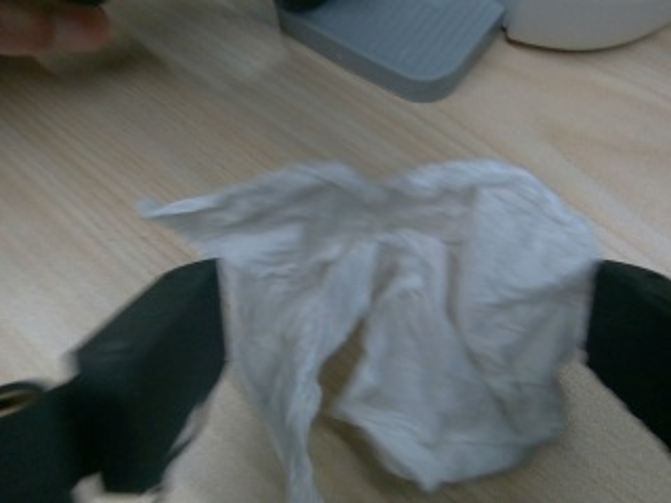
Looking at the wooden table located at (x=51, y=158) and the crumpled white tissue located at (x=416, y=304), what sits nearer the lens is the crumpled white tissue.
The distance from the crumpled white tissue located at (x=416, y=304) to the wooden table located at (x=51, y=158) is five inches.
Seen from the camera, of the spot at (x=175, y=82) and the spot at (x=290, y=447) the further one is the spot at (x=175, y=82).
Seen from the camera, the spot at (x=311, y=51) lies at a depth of six inches.
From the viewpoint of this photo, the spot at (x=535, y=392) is three inches away.
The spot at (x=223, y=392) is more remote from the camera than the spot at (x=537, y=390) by one inch.
